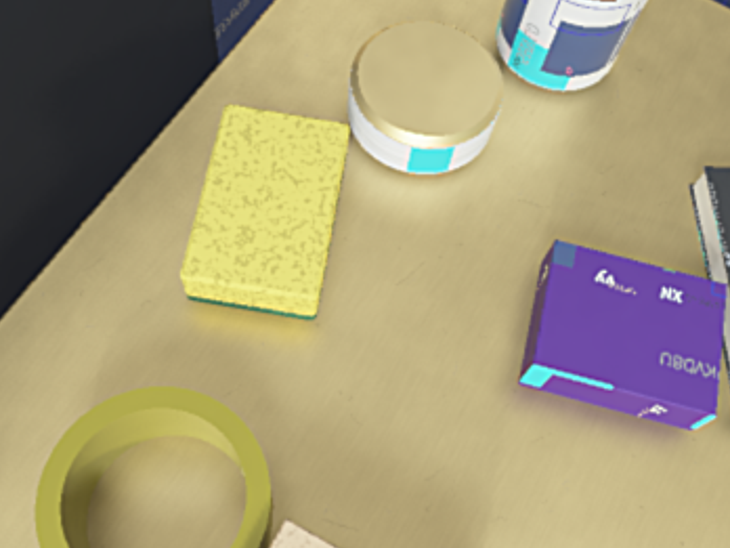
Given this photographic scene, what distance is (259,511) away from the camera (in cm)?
34.3

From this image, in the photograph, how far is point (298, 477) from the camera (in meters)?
0.40

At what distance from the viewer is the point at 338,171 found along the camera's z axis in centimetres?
43.7

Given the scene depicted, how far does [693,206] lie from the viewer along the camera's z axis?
47.8 cm

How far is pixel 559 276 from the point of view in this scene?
0.42 metres

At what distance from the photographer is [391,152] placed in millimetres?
457

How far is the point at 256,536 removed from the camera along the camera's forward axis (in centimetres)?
33.9
